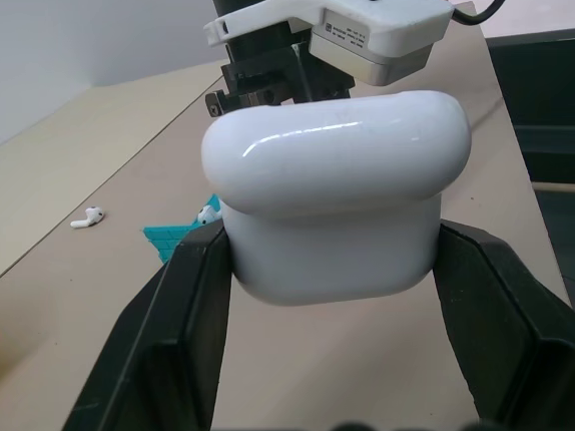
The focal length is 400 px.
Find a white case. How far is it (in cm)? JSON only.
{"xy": [338, 193], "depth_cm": 7.2}
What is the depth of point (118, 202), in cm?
35.3
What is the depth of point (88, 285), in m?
0.262
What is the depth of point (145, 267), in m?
0.260
